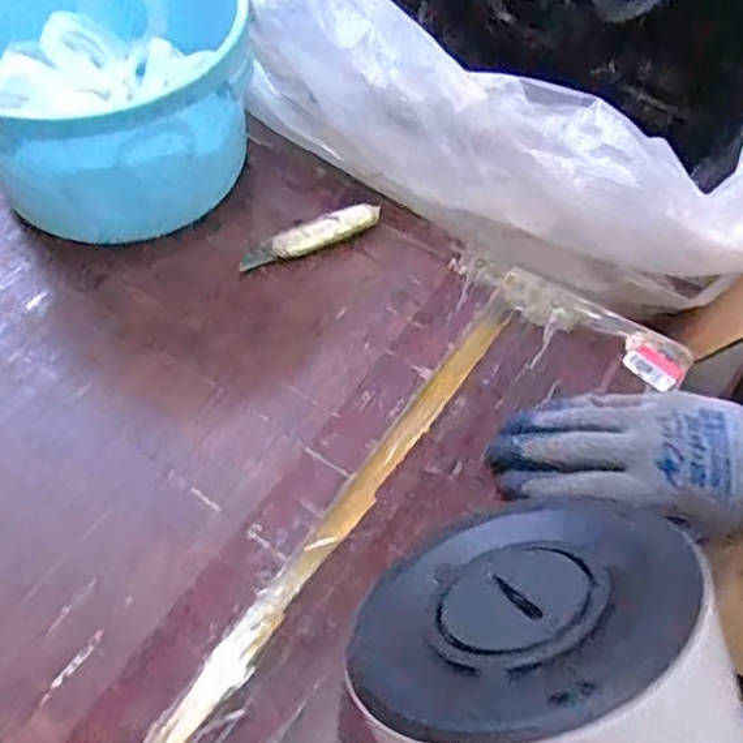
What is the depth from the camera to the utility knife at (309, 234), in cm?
53.5
